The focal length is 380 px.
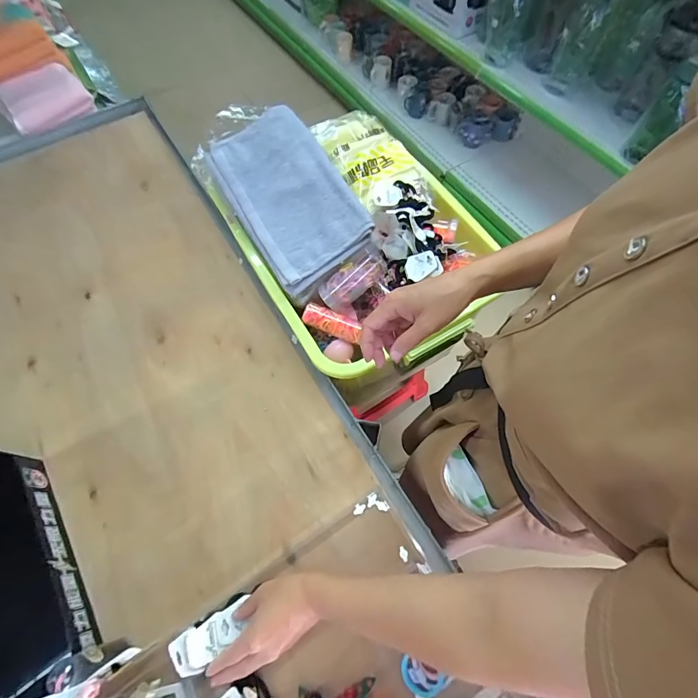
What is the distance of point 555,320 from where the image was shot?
257 mm

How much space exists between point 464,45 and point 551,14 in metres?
0.286

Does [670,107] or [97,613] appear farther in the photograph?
[670,107]

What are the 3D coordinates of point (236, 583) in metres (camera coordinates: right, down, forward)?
(-0.144, 0.302, 0.504)

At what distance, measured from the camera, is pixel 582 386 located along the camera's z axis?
0.200 metres

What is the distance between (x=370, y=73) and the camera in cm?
169.6

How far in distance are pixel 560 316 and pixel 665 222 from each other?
78 mm

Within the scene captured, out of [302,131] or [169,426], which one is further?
[302,131]

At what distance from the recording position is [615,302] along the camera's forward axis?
0.671 feet

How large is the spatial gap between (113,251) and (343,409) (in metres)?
0.557

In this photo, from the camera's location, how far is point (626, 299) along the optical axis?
197 millimetres

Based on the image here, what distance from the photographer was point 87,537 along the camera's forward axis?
538mm

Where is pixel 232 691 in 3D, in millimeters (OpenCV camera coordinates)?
(-130, 384, 442)

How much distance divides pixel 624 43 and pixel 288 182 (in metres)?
1.059

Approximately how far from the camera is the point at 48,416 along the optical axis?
619 millimetres

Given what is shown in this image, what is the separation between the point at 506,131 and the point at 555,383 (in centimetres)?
170.6

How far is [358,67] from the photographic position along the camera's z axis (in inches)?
68.44

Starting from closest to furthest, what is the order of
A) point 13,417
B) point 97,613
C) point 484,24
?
point 97,613
point 13,417
point 484,24

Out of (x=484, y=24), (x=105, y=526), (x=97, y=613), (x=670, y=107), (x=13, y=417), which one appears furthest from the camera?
(x=484, y=24)

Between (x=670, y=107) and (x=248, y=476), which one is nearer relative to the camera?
(x=248, y=476)

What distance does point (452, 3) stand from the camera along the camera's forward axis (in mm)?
1194

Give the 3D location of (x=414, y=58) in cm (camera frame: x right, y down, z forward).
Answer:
(28.7, -125.8, 162.2)

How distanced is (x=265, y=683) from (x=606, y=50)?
5.065ft
